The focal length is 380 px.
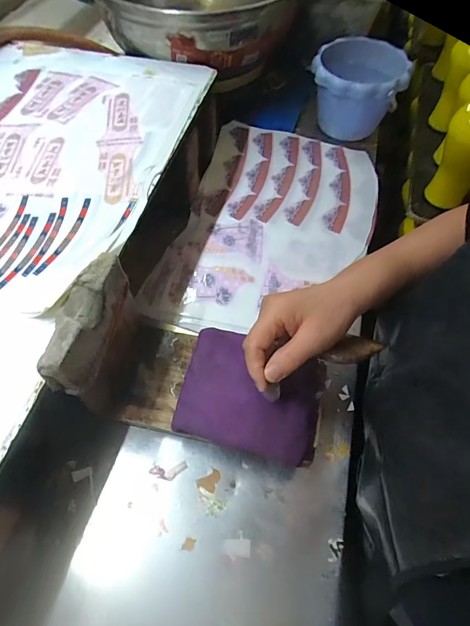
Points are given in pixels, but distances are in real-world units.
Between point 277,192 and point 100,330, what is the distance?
40.8 centimetres

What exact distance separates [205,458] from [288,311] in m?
0.194

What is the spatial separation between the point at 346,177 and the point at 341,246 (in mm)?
156

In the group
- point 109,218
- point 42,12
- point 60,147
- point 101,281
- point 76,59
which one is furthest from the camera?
point 42,12

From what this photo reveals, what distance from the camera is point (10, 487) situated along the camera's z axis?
37.9 cm

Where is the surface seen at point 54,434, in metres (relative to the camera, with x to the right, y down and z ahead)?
(-0.191, 0.129, 0.407)

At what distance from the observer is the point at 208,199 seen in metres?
0.622

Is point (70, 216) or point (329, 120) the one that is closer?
point (70, 216)

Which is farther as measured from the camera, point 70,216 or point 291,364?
point 70,216

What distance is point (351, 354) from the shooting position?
13.74 inches

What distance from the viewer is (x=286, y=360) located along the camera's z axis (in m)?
0.340

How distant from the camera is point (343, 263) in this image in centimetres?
56.2

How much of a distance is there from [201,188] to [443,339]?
440 millimetres

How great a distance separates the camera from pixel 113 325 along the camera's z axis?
37.8 centimetres

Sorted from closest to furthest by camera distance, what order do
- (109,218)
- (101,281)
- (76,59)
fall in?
(101,281), (109,218), (76,59)

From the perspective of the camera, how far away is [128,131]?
1.617 feet

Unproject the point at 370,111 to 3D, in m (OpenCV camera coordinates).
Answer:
(0.225, -0.334, 0.637)

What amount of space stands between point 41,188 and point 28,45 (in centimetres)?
36.0

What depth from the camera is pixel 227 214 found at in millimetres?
608

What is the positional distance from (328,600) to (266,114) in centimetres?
93.7

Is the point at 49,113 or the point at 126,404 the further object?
the point at 49,113

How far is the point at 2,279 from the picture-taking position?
373 millimetres

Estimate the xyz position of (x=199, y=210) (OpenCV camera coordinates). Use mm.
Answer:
(-55, -160, 599)
